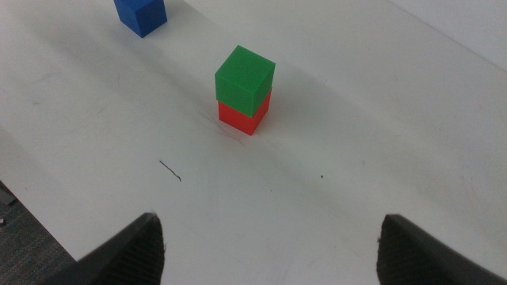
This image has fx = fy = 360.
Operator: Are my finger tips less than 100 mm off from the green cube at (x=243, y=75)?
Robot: No.
